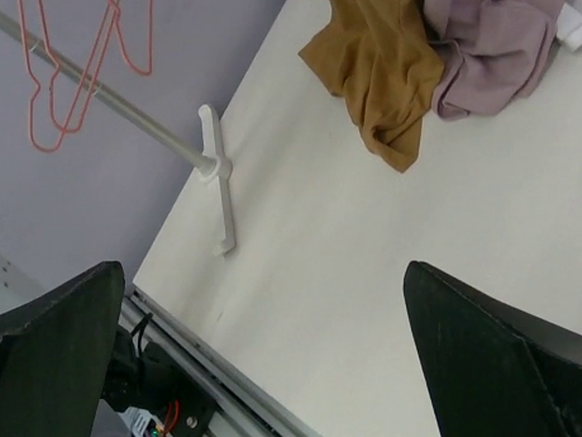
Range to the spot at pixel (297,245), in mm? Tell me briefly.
657 mm or so.
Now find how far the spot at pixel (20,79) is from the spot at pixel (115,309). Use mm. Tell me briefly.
About 767 mm.
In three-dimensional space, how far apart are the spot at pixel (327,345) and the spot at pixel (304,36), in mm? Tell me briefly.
About 569 mm, straight-line.
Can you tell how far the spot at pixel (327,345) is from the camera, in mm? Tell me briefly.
That's 558 mm.
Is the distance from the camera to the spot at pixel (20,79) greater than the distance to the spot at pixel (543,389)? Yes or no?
yes
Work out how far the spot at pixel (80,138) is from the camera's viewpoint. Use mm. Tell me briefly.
Estimated at 837 mm.
